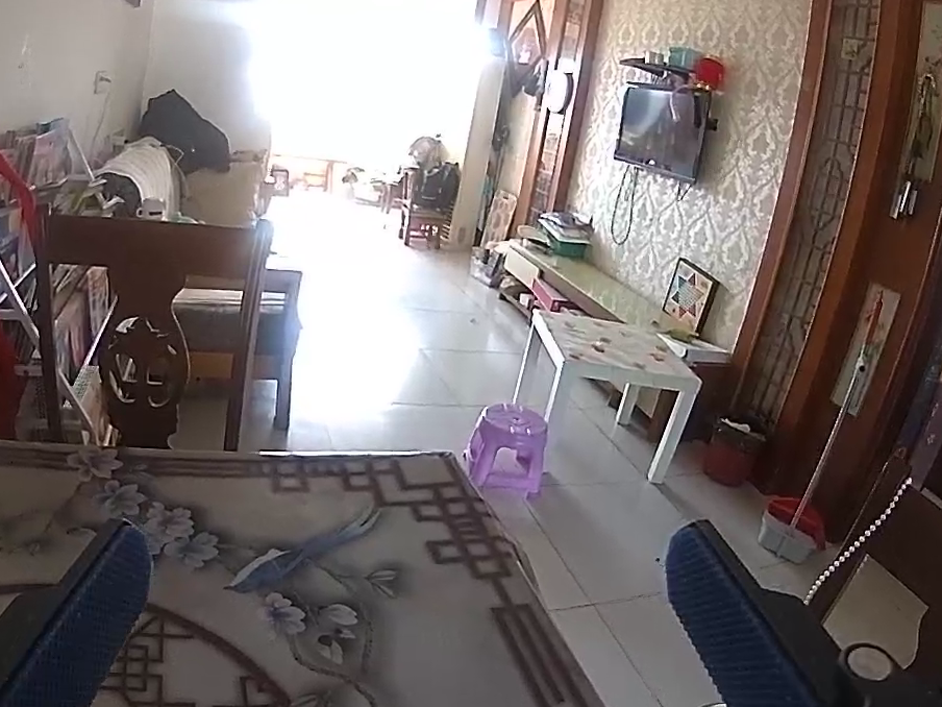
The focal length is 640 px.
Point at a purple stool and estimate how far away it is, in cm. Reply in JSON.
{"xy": [504, 427], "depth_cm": 208.2}
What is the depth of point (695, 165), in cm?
282.0
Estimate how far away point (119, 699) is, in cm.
40.3
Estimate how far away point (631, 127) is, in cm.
330.1
